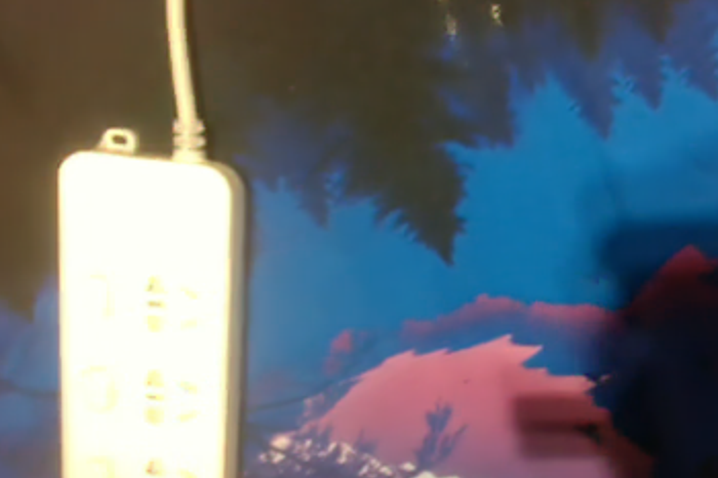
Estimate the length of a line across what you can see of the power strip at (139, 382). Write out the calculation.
True size ≈ 7.5 cm
Edges: (62, 382), (238, 382)
Apparent size = 238 − 62 = 176 px
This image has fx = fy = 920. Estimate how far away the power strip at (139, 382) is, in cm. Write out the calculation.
Depth = focal length × true size ÷ apparent size = 920 × 7.5 ÷ 176 = 39.2 cm
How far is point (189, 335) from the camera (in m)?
0.40
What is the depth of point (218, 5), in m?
0.39
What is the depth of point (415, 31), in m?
0.39
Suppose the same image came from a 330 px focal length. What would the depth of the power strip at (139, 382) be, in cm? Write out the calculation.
Depth = focal length × true size ÷ apparent size = 330 × 7.5 ÷ 176 = 14.1 cm
